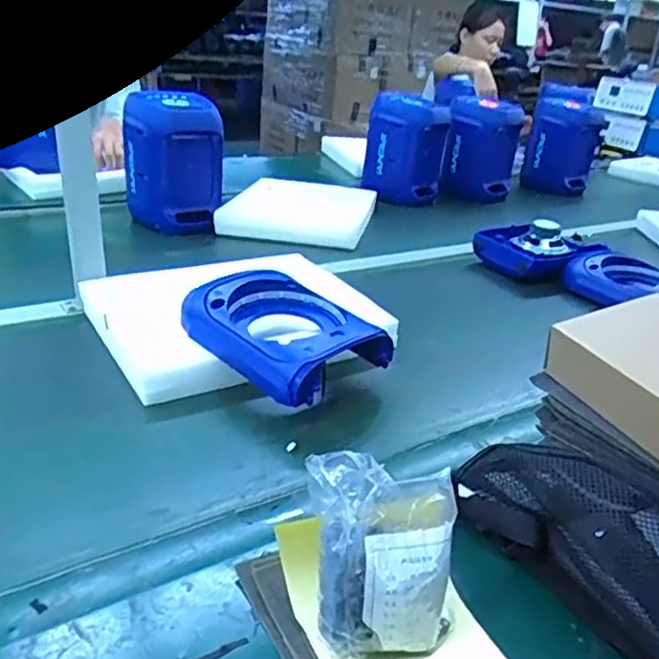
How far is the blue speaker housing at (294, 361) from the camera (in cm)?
82.1
